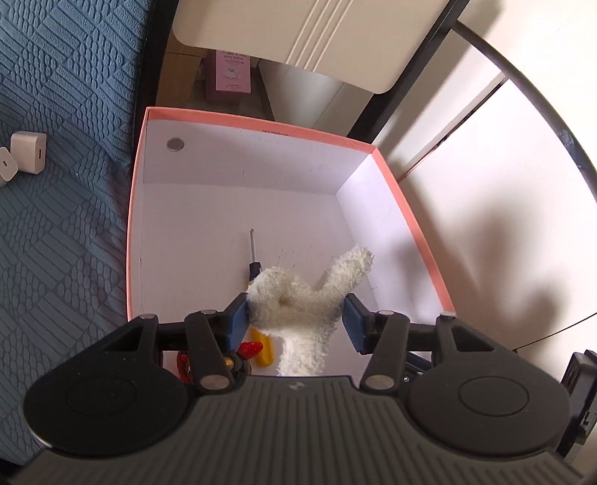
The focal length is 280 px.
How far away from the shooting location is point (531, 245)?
0.308 metres

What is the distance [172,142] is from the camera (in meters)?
0.288

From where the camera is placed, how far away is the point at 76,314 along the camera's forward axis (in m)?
0.212

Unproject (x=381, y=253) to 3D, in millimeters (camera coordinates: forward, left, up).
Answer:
(392, -119, -27)

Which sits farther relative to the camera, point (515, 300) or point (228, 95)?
point (228, 95)

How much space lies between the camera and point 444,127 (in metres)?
0.418

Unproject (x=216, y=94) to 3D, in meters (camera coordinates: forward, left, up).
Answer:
(1.011, 0.336, 0.573)

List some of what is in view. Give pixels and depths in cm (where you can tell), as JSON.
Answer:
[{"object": "yellow screwdriver", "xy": [265, 353]}, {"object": "white plush toy", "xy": [298, 298], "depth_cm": 13.9}, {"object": "pink carton", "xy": [231, 71], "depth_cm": 97.3}, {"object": "blue quilted bed cover", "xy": [60, 186], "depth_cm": 26.3}, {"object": "cream chair seat", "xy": [309, 29], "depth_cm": 25.5}, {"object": "pink-rimmed white box", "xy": [261, 121], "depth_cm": 30.7}]

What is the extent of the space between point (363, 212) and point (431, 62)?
324mm

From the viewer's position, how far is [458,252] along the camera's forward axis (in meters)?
0.423

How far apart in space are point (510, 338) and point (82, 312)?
58.2 centimetres

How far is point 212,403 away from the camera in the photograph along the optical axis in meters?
0.052

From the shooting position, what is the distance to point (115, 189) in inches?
11.68

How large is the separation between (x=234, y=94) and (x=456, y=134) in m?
0.931

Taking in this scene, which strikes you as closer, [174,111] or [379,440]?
[379,440]

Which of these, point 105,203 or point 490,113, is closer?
point 105,203

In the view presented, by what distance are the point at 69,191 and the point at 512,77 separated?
66.5cm

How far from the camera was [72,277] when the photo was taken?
0.227m
